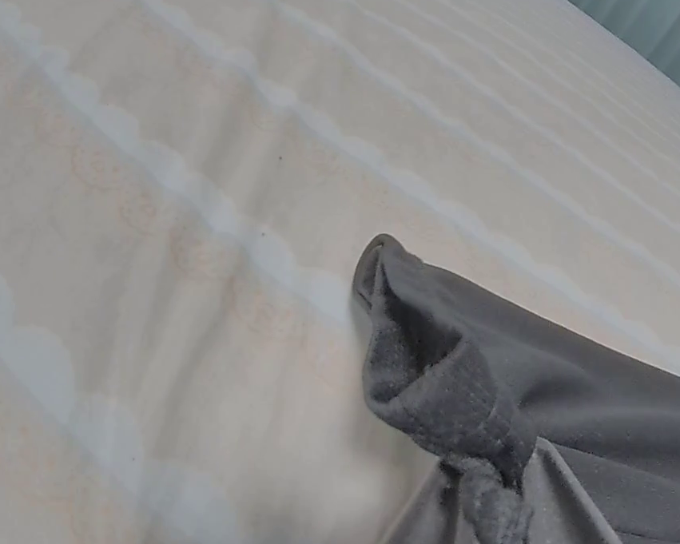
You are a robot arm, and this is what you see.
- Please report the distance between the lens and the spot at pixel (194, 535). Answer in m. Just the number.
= 0.096
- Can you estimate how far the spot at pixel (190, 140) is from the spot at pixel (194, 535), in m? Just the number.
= 0.137
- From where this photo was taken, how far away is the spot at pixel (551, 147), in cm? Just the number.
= 26.7
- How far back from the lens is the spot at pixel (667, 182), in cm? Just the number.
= 31.2
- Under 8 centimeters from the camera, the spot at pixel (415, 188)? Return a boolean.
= false
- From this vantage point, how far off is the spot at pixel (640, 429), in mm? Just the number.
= 124
